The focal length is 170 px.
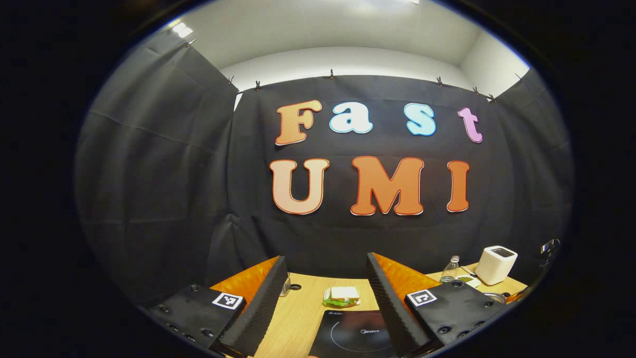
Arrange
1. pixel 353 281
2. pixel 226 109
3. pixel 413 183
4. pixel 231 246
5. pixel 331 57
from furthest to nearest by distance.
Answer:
pixel 331 57
pixel 226 109
pixel 231 246
pixel 413 183
pixel 353 281

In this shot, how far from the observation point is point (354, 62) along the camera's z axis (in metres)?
1.030

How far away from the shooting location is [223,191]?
832 mm

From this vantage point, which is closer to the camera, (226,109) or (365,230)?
(365,230)

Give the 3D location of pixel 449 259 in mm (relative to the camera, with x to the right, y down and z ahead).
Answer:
(704, 488, 581)

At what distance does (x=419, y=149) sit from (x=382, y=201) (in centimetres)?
36.0

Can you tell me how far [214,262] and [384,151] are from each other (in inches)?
41.57

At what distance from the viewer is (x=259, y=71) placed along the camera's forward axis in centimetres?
124.7

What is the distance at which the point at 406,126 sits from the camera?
76.2cm

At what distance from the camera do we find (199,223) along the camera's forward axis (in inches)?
23.70

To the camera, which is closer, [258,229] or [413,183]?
[413,183]

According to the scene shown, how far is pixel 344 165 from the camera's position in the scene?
2.625ft

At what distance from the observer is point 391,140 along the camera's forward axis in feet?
2.518

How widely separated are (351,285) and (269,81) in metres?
1.646

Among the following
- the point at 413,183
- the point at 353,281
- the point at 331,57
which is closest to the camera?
the point at 353,281

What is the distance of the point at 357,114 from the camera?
2.765 feet

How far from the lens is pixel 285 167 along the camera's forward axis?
873 mm

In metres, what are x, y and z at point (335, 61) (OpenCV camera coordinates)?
(0.141, -1.124, 1.075)

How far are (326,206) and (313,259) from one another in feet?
1.046

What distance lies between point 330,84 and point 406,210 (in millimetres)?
965

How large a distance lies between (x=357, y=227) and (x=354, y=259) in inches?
7.23

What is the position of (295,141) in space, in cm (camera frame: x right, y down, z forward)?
(-12.6, -23.7, 89.8)
